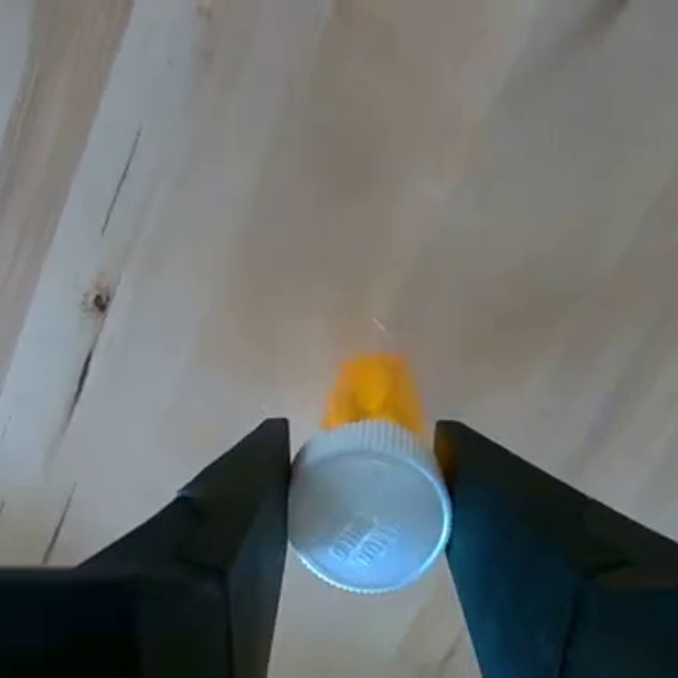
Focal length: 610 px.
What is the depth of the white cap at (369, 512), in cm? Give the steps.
Physical size: about 2.7 cm
Edge pixels: (369, 420), (369, 592)
Size in the image = 592 - 420 = 172 px
Depth = focal length * physical size / size in the image = 610 * 2.7 / 172 = 9.6 cm
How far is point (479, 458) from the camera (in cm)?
8.7
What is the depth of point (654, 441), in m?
0.170
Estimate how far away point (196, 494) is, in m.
0.075
